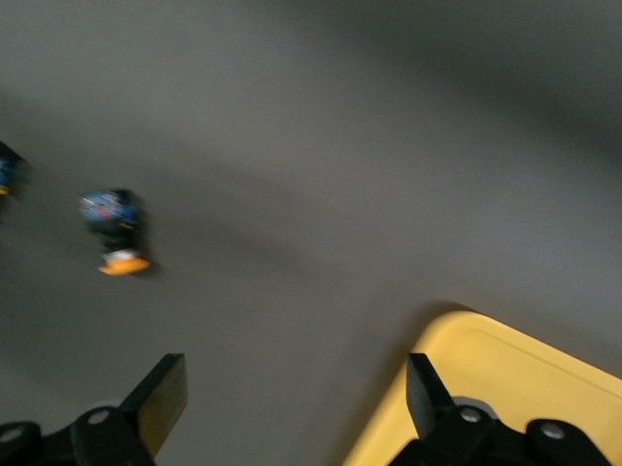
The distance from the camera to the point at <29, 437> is 99 mm.
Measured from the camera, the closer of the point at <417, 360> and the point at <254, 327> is the point at <417, 360>.
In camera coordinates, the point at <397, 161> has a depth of 334 mm.
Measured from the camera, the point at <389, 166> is 336 mm away.
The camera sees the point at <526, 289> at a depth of 345 mm.
